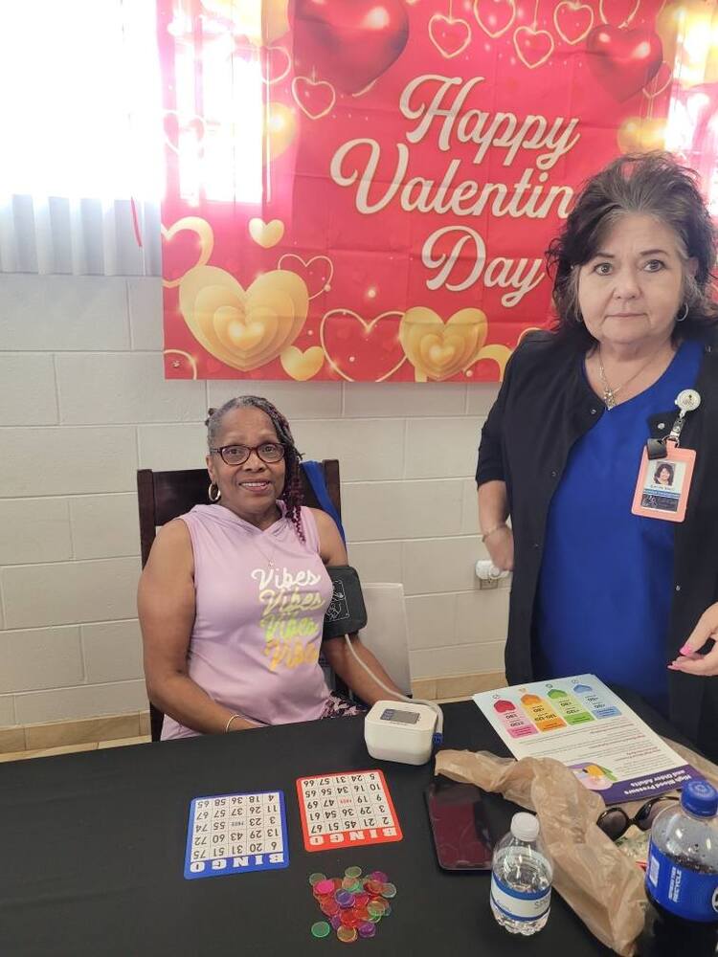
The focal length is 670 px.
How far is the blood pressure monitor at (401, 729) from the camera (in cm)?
100.1
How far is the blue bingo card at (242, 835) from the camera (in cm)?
85.6
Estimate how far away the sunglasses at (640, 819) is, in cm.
87.3
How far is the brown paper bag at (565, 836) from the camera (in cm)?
80.8
